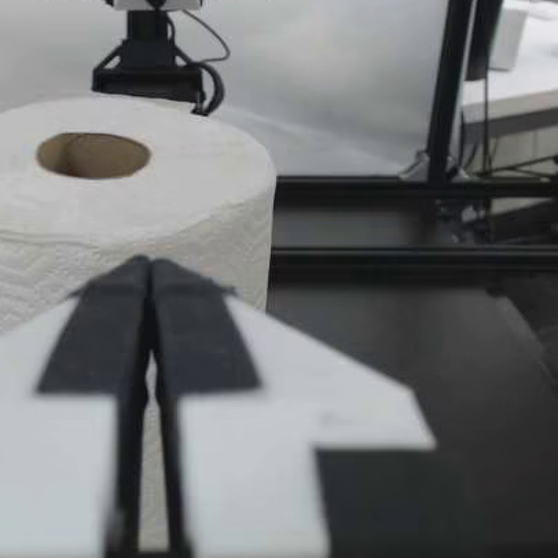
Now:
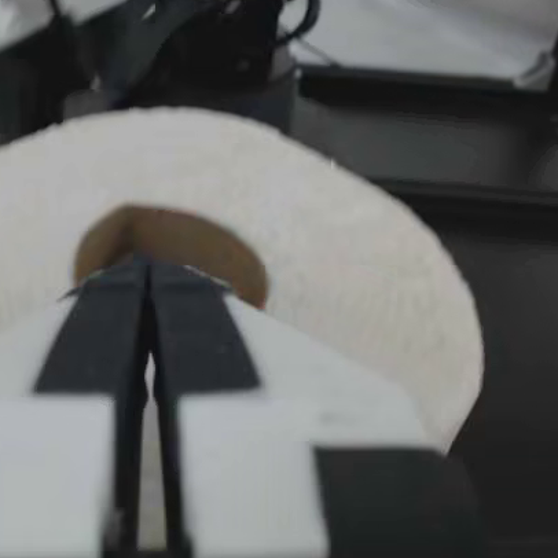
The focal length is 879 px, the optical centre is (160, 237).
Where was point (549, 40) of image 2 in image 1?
[421, 143]
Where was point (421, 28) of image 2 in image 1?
[321, 147]
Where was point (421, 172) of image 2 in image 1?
[326, 244]
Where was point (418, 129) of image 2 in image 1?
[322, 216]
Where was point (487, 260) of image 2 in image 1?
[381, 297]
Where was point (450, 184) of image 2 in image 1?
[348, 248]
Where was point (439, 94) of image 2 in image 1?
[338, 191]
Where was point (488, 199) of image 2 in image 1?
[380, 257]
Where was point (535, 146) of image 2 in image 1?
[418, 221]
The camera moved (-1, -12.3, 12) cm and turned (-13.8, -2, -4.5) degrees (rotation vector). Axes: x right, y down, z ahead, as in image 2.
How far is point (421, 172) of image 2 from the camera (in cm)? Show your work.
In image 1: (326, 244)
Lens distortion: small
Corrected for the turn = (326, 244) rotated by (13.8, 2, 4.5) degrees = (370, 43)
Disparity in y = 43 - 172 = -129 px
Pixels from centre = 43 - 237 = -194 px
Depth = (focal length × move down - pixels from centre × move ahead) / disparity = (879 × (-12.3) - (-194) × 12) / (-129) = (-10811.7 - (-2328)) / (-129) = -8483.7 / (-129) = 65.8 cm
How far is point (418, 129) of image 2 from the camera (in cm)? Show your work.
In image 1: (322, 216)
Lens distortion: small
Corrected for the turn = (322, 216) rotated by (13.8, 2, 4.5) degrees = (370, 13)
Disparity in y = 13 - 129 = -116 px
Pixels from centre = 13 - 237 = -224 px
Depth = (focal length × move down - pixels from centre × move ahead) / disparity = (879 × (-12.3) - (-224) × 12) / (-116) = (-10811.7 - (-2688)) / (-116) = -8123.7 / (-116) = 70.0 cm
